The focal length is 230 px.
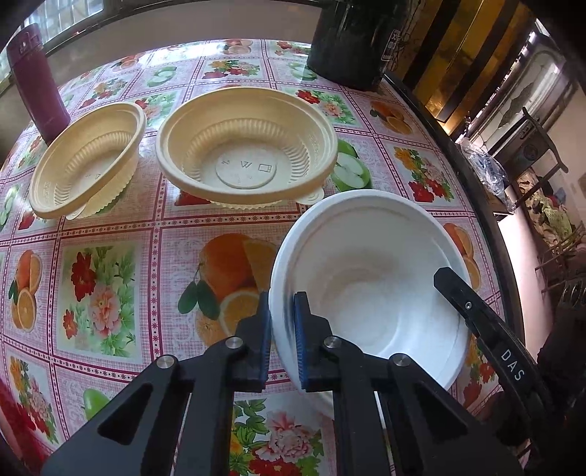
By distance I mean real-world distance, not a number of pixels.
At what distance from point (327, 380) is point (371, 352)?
0.102 meters

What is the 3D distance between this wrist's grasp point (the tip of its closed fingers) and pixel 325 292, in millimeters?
42

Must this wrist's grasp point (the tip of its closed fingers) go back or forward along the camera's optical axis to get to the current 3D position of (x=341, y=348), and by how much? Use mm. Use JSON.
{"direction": "back", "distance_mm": 56}

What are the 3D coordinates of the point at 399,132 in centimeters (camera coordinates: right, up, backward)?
(17.7, 16.2, -27.9)

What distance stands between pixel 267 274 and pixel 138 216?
4.74 inches

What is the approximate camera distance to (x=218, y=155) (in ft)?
0.660

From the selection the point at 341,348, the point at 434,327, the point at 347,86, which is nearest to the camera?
the point at 341,348

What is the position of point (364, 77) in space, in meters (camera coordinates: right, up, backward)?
(0.142, 0.279, -0.295)

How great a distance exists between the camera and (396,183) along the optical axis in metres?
0.226

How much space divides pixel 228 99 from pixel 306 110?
0.077 meters

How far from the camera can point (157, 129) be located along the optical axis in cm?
21.0

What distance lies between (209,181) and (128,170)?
76 millimetres

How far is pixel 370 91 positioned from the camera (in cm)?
32.6

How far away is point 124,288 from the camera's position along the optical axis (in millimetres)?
140

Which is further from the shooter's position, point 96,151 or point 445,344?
point 96,151

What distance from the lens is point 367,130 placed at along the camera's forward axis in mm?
261

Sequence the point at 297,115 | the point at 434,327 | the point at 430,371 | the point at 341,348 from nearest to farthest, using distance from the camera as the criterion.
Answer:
the point at 341,348 → the point at 430,371 → the point at 434,327 → the point at 297,115

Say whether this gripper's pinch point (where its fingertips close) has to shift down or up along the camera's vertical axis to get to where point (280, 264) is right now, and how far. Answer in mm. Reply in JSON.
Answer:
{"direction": "up", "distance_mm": 23}

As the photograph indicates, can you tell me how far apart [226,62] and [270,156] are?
0.272m

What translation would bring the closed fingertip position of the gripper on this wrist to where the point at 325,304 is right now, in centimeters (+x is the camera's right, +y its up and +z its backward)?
(3.2, -1.1, -2.7)

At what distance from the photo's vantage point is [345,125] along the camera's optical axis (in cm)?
25.6

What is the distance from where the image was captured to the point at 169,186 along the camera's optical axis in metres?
0.180

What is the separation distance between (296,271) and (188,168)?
131mm

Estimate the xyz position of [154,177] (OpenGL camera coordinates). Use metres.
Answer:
(-0.119, 0.059, -0.182)

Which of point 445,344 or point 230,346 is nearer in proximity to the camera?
point 230,346

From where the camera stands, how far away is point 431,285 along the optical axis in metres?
0.147

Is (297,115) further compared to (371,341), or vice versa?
(297,115)
